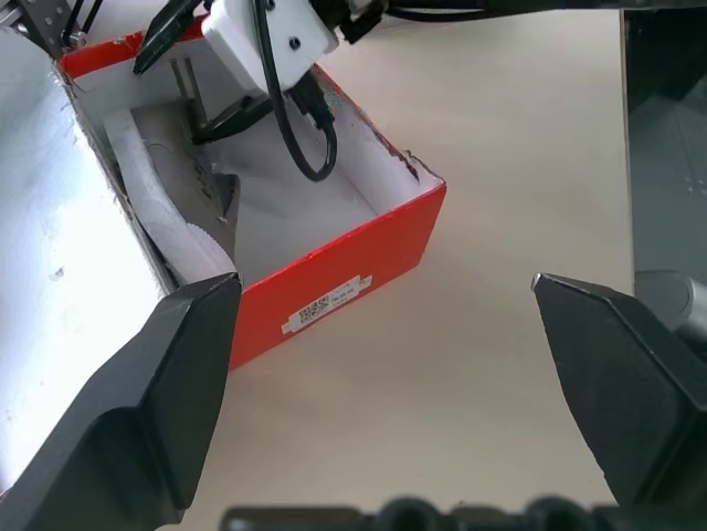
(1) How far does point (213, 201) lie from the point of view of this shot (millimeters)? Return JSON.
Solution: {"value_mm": 272}
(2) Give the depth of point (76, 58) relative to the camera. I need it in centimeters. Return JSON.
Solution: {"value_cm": 25.9}
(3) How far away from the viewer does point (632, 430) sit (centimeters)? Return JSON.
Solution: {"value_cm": 6.9}
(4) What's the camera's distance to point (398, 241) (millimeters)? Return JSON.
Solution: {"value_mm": 241}
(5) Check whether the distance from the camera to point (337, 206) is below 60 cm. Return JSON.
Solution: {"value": true}
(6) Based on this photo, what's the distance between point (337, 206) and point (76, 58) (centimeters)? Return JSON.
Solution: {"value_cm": 18.3}
